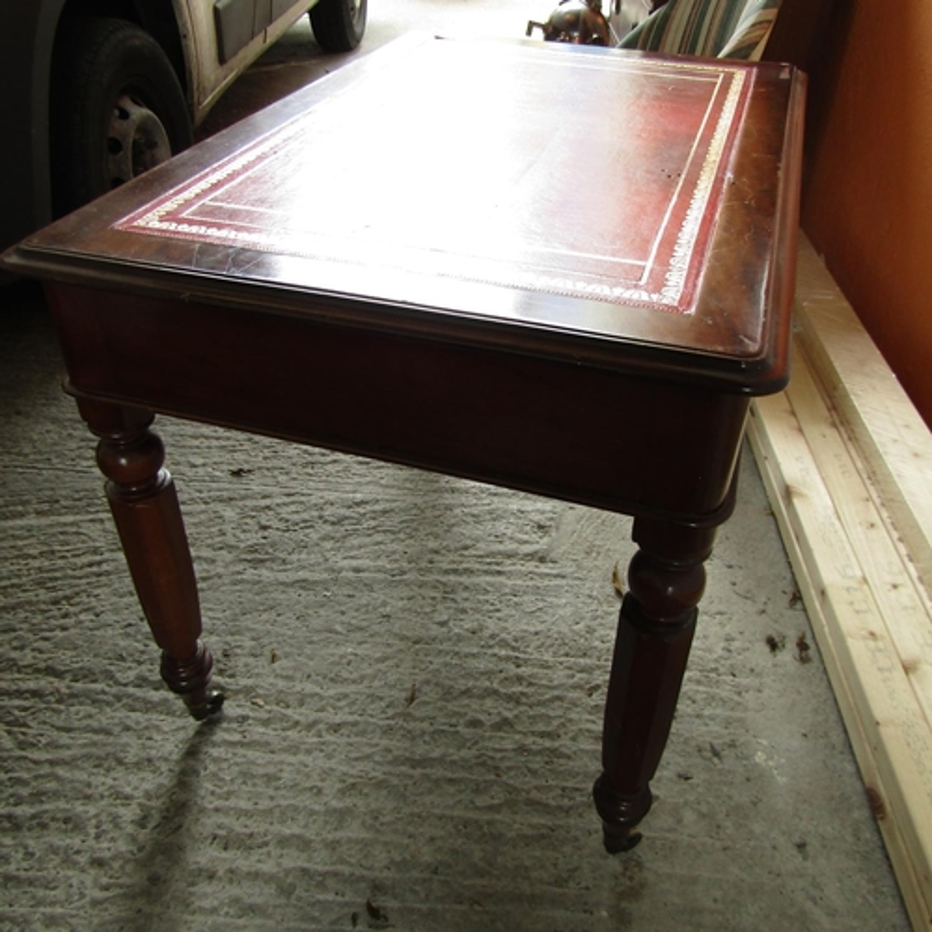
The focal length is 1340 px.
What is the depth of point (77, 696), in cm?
316.0
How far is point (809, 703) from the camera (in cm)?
319.1
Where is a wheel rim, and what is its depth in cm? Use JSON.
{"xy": [135, 140], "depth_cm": 442.8}
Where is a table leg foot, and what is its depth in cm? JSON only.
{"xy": [649, 668], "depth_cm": 256.0}
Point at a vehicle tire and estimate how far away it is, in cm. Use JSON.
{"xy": [110, 109], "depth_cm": 419.4}
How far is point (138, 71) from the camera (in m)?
4.312
